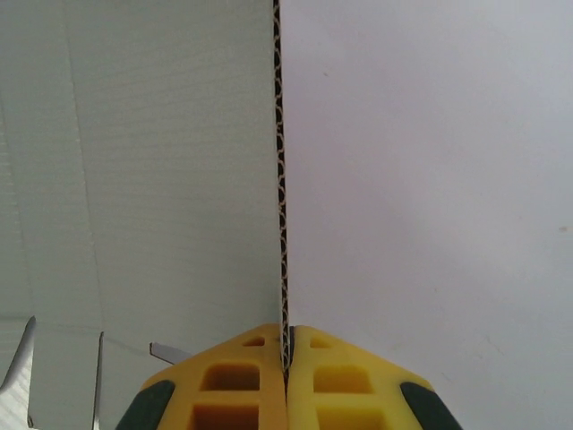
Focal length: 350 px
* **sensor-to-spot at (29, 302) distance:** 5.9 inches.
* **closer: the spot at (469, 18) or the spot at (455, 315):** The spot at (455, 315).
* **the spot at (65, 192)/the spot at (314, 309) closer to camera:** The spot at (65, 192).
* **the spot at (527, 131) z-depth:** 8.9 inches.
